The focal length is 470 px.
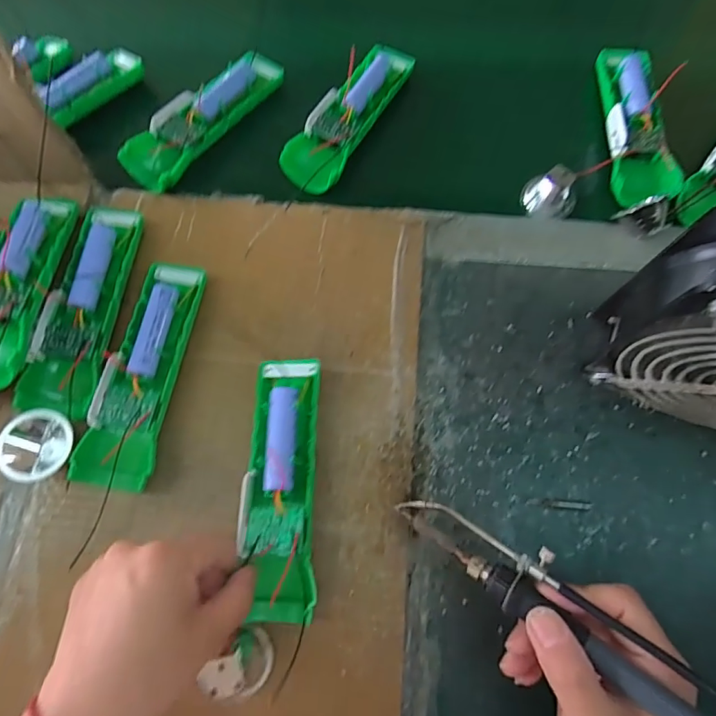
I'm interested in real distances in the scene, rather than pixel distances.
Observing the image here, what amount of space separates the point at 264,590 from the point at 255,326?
18.0 centimetres

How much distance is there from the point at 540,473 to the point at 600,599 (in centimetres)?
9.7

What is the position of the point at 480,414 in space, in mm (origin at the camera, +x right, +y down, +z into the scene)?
(87, 40, 338)

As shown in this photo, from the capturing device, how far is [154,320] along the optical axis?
1.062 ft

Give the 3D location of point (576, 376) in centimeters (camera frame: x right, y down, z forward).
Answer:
(15.7, 1.3, 33.9)

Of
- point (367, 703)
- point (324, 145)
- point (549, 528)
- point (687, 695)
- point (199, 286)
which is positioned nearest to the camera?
point (687, 695)

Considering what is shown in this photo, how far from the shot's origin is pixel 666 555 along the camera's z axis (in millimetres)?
306

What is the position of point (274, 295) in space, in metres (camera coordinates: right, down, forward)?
(-0.064, -0.048, 0.362)

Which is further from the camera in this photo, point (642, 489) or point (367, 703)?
point (642, 489)

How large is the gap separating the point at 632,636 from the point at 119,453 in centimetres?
30.0

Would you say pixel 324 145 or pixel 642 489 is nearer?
pixel 642 489

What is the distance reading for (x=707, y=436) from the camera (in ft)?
1.07

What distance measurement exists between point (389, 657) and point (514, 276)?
0.904 ft

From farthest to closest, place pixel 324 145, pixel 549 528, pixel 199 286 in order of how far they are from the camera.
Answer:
1. pixel 324 145
2. pixel 199 286
3. pixel 549 528

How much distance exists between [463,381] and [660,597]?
18.1 centimetres

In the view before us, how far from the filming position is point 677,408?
0.31 m

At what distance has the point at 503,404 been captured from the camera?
13.35 inches

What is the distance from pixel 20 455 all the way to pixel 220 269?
0.18m

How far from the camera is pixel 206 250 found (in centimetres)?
37.1

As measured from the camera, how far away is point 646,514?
1.026 ft

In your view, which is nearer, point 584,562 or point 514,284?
point 584,562

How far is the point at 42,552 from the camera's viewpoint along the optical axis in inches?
12.03

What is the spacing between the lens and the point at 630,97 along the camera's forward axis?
37.5 centimetres
